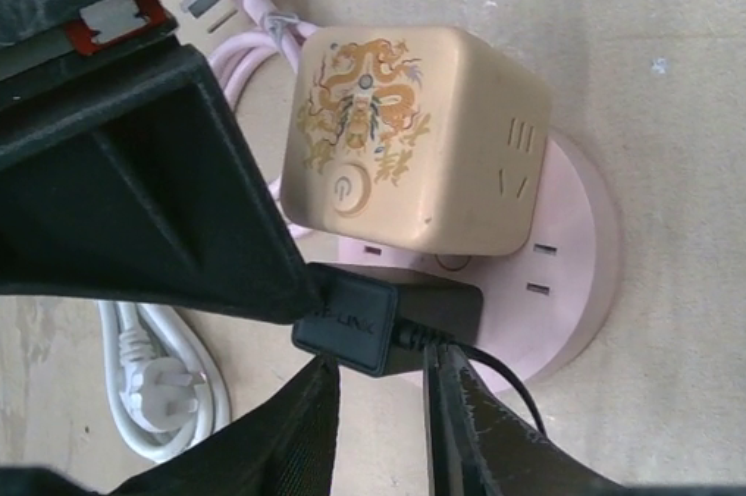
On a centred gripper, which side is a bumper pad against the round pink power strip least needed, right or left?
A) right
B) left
B
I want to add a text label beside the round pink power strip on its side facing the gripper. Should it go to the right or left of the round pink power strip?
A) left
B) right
A
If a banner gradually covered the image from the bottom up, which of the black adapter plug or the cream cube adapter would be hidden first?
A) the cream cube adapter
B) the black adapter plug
B
